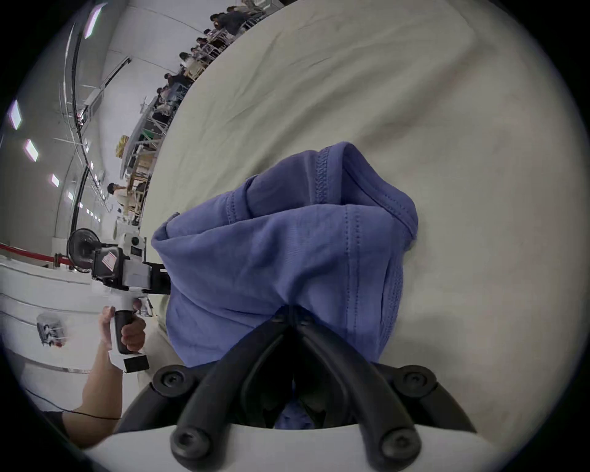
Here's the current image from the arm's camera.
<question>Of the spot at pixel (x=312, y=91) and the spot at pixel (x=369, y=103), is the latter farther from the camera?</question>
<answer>no</answer>
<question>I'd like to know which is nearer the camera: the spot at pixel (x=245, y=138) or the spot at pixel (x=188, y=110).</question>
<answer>the spot at pixel (x=245, y=138)</answer>
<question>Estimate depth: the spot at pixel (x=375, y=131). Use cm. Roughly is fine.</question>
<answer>10 centimetres</answer>
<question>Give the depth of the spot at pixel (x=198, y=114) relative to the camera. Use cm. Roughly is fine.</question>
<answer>36 centimetres</answer>
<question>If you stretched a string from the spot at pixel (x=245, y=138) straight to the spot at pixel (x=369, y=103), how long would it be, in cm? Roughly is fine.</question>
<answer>14 centimetres</answer>
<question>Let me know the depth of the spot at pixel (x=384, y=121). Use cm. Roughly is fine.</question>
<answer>9 centimetres</answer>
